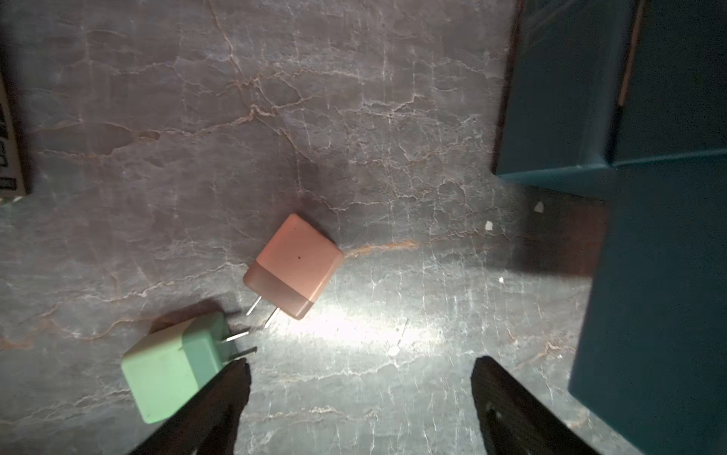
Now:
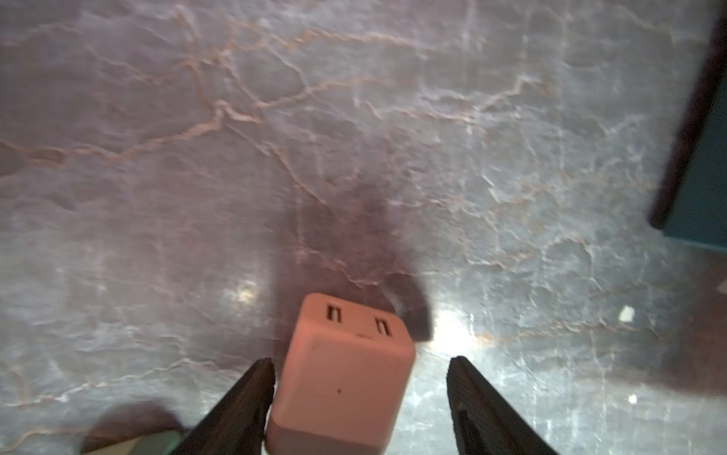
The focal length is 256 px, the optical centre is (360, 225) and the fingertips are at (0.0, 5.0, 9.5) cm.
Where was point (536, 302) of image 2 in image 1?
[437, 219]
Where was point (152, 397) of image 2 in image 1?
[204, 291]
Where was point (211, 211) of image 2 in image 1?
[246, 167]
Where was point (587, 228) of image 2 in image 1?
[459, 175]
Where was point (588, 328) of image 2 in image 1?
[468, 235]
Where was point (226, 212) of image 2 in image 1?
[255, 168]
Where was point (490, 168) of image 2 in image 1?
[403, 142]
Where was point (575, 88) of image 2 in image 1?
[442, 100]
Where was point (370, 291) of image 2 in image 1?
[341, 214]
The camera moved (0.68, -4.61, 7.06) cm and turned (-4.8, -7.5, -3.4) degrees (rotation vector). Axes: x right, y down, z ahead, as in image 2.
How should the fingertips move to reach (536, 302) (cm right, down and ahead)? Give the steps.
Match in image 1: (437, 219)
Lens distortion: small
With the camera's turn undone = (437, 219) rotated by (4.8, 7.5, 3.4) degrees = (477, 202)
Parallax in y = 202 - 302 = -100 px
Pixels from centre = 202 - 225 = -23 px
Depth = (focal length × move down - pixels from centre × move ahead) / parallax = (256 × (-4.61) - (-23) × 7.06) / (-100) = (-1180.16 - (-162.38)) / (-100) = -1017.78 / (-100) = 10.2 cm
Right of the camera ≈ 7.0 cm
Down from the camera ≈ 2.9 cm
Offset = (right, down, depth) - fingertips = (7.0, 2.9, 10.2) - (0.0, 5.0, 9.5) = (7.0, -2.1, 0.7) cm
Between the fingers? no
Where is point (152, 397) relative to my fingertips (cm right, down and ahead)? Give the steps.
Match in image 1: (204, 291)
Lens distortion: small
With the camera's turn undone = (204, 291) rotated by (4.8, 7.5, 3.4) degrees = (246, 257)
Parallax in y = 257 - 397 = -140 px
Pixels from centre = 257 - 225 = 32 px
Depth = (focal length × move down - pixels from centre × move ahead) / parallax = (256 × (-4.61) - 32 × 7.06) / (-140) = (-1180.16 - 225.92) / (-140) = -1406.08 / (-140) = 10.0 cm
Right of the camera ≈ -8.2 cm
Down from the camera ≈ 6.3 cm
Offset = (right, down, depth) - fingertips = (-8.2, 6.3, 10.0) - (0.0, 5.0, 9.5) = (-8.2, 1.3, 0.5) cm
Between the fingers? no
